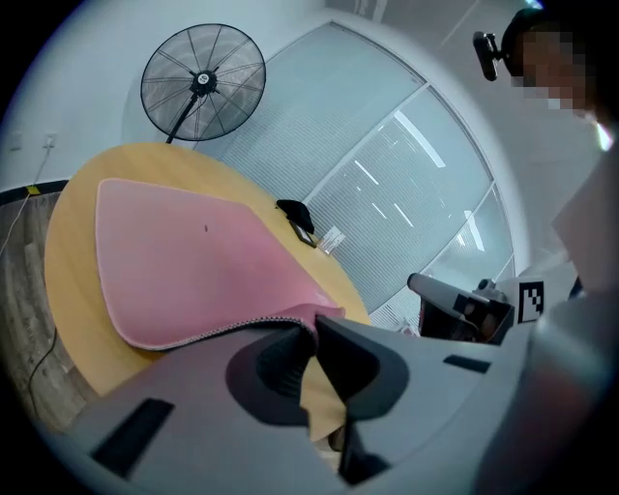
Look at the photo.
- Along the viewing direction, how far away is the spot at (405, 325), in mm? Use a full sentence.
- In camera coordinates, the spot at (405, 325) has a depth of 1088 mm.
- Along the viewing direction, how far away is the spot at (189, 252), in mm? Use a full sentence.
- In camera coordinates, the spot at (189, 252) has a depth of 167 mm.
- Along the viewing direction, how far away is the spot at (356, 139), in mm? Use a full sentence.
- In camera coordinates, the spot at (356, 139) has a depth of 814 mm.
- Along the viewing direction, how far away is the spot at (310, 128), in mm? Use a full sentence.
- In camera coordinates, the spot at (310, 128) has a depth of 812 mm.
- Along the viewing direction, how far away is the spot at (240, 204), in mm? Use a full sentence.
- In camera coordinates, the spot at (240, 204) has a depth of 406 mm.
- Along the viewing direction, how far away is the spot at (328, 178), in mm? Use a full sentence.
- In camera coordinates, the spot at (328, 178) has a depth of 905 mm.
